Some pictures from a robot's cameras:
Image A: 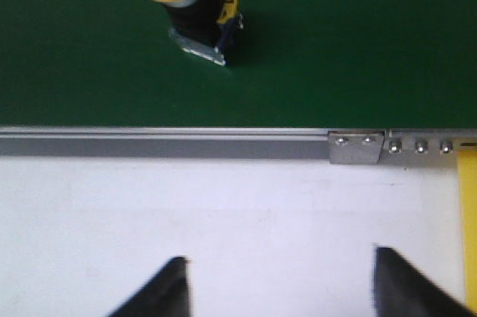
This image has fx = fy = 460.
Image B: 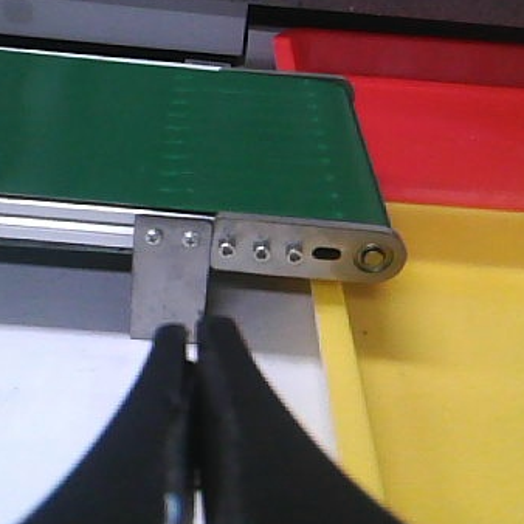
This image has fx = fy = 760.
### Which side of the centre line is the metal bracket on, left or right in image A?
Right.

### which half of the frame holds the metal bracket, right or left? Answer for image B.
Left.

